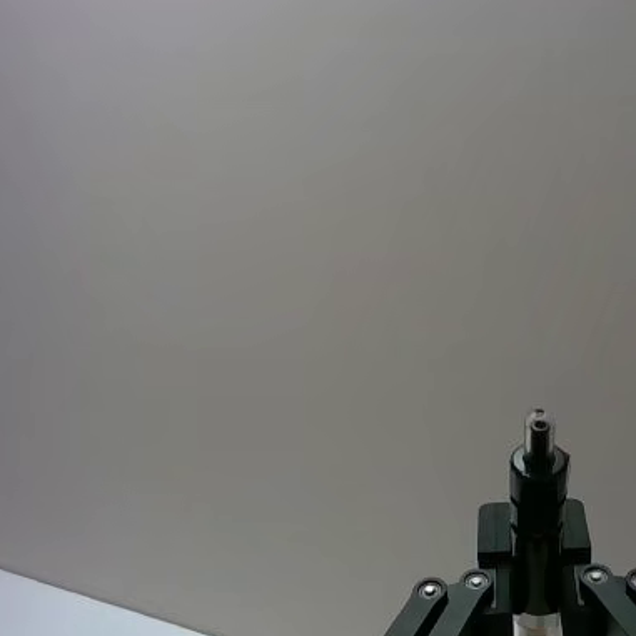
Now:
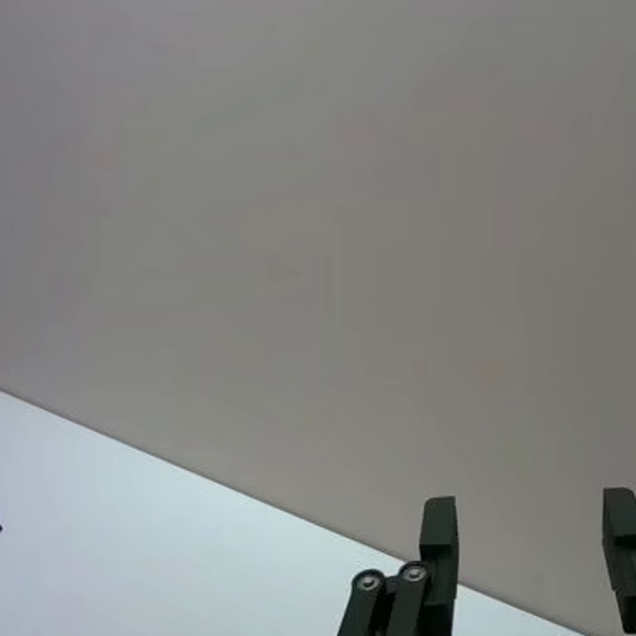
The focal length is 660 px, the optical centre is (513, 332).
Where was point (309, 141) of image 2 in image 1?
[288, 328]
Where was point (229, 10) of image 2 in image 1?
[212, 225]
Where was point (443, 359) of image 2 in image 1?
[419, 507]
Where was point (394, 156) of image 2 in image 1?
[363, 339]
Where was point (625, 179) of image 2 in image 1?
[553, 353]
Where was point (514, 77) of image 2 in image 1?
[457, 276]
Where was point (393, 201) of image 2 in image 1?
[364, 376]
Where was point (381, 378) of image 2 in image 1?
[366, 527]
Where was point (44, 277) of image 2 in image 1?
[40, 454]
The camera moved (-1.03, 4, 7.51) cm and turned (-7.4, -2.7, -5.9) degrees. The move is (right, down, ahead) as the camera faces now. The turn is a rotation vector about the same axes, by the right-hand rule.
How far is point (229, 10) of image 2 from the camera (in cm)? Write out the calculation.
In image 1: (212, 225)
Lens distortion: small
Without the rotation = (212, 225) rotated by (7.4, 2.7, 5.9) degrees = (257, 109)
Disparity in y = 109 − 10 = 99 px
Pixels from centre = 109 − 332 = -223 px
Depth = (focal length × move down − pixels from centre × move ahead) ÷ disparity = (660 × 4 − (-223) × 7.51) ÷ 99 = (2640 − (-1674.73)) ÷ 99 = 4314.73 ÷ 99 = 43.6 cm
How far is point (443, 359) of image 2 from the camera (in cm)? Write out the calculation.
In image 1: (419, 507)
Lens distortion: small
Without the rotation = (419, 507) rotated by (7.4, 2.7, 5.9) degrees = (440, 409)
Disparity in y = 409 − 359 = 50 px
Pixels from centre = 409 − 332 = 77 px
Depth = (focal length × move down − pixels from centre × move ahead) ÷ disparity = (660 × 4 − 77 × 7.51) ÷ 50 = (2640 − 578.27) ÷ 50 = 2061.73 ÷ 50 = 41.2 cm
